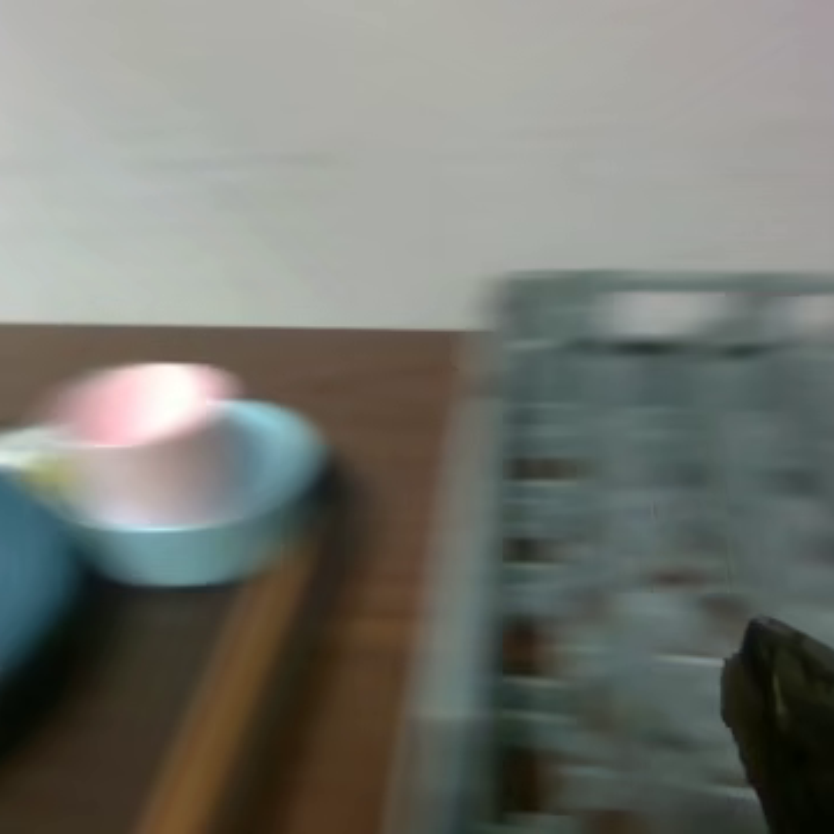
Side of the cup with respect to the end effector: left or right?

left

Along the approach direction, how far must the gripper still advance to reach the cup?

267 mm

